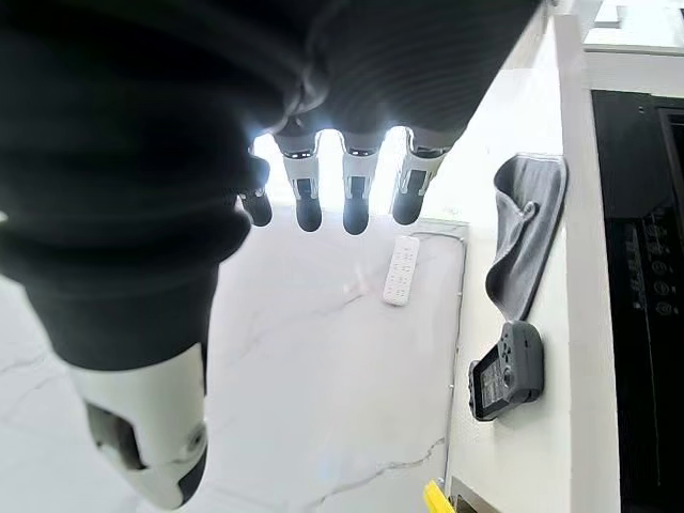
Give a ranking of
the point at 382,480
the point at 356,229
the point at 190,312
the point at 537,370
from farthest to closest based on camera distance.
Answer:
the point at 382,480 → the point at 537,370 → the point at 356,229 → the point at 190,312

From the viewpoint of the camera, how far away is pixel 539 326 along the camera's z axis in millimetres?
407

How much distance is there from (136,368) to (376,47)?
0.074 m

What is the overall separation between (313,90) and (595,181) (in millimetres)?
442

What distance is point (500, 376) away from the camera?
16.40 inches

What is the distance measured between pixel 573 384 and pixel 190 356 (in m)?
0.383

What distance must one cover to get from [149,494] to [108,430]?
0.026m

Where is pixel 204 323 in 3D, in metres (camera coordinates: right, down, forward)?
(-0.026, 0.011, 0.072)

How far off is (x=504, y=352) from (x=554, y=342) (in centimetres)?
5.7

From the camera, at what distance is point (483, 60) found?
2.70 inches

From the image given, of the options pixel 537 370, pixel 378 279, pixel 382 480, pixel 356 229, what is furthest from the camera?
pixel 378 279

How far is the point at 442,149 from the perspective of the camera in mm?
125

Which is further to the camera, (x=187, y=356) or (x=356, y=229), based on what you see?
(x=356, y=229)

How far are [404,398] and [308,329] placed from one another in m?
0.308

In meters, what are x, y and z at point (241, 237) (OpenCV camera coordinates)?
(-0.018, -0.008, 0.072)

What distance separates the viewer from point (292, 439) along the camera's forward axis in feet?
2.807

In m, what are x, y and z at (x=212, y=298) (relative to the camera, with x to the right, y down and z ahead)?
(-0.025, 0.006, 0.074)

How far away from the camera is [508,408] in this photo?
41.7 cm

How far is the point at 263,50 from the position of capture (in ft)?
0.181

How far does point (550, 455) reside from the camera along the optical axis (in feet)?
1.139

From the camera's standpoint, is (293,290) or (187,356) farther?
(293,290)

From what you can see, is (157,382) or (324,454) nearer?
(157,382)

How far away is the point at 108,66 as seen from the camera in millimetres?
42
